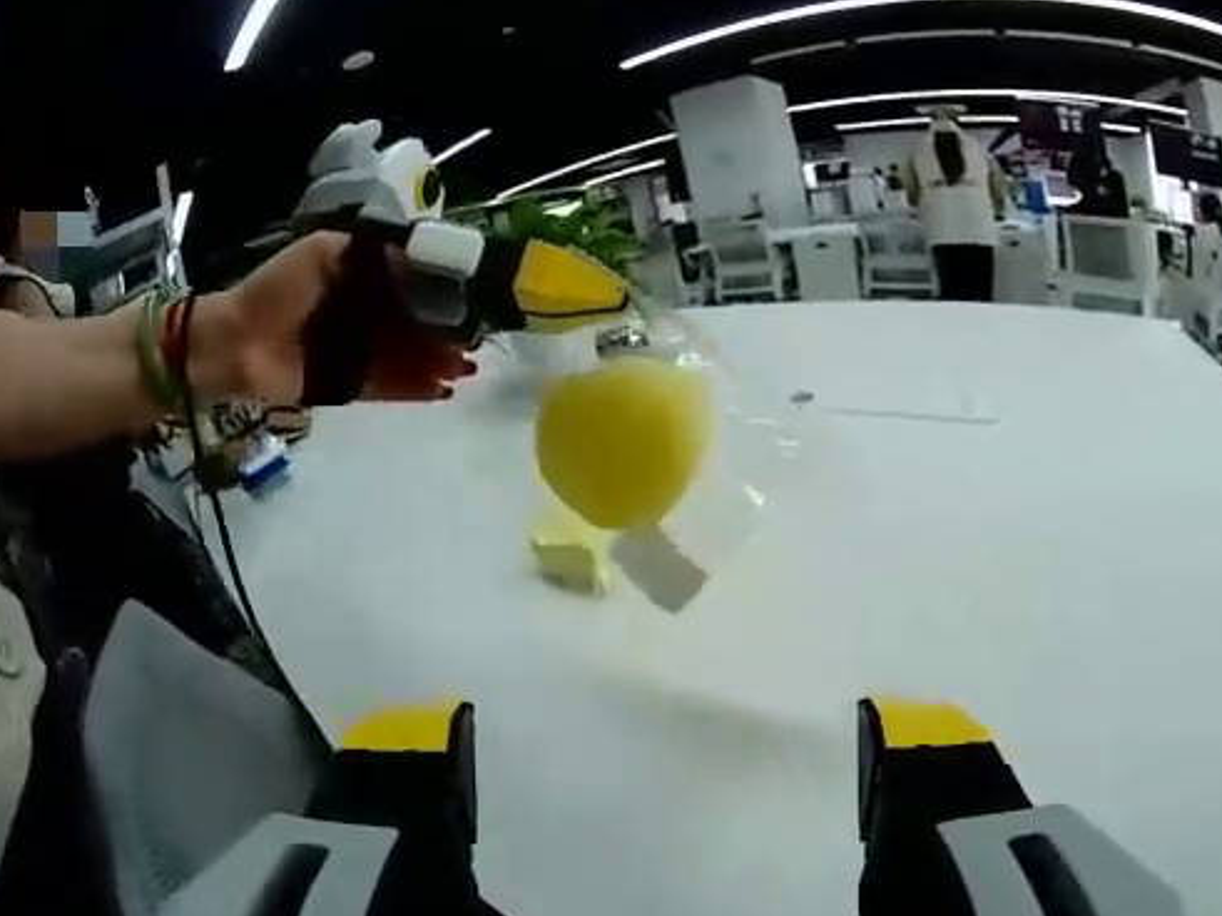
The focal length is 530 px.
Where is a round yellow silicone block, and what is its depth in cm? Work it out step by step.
Position in the image: (625, 424)
Edge pixels: (623, 359), (623, 528)
Apparent size = 528 - 359 = 169 px
Physical size ≈ 7.4 cm
Distance = focal length · physical size / apparent size = 530 · 7.4 / 169 = 23.2 cm
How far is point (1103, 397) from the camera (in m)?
0.472
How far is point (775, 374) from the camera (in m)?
0.744
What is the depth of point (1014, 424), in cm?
47.1
